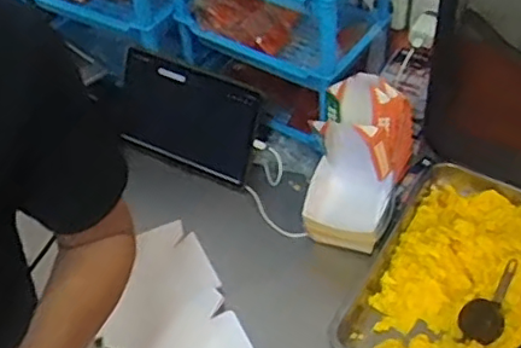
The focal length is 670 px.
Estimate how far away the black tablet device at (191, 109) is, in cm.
109.1
